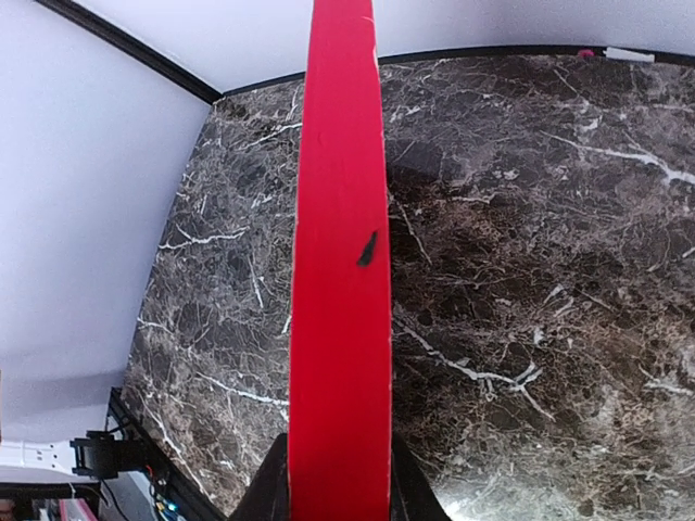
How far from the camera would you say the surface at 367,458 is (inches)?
2.6 inches.
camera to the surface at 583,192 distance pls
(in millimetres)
299 millimetres.
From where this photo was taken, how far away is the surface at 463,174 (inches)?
15.0 inches.
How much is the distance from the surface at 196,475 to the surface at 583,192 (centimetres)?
64.5 centimetres.
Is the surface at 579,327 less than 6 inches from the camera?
No.
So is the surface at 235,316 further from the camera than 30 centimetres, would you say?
Yes.
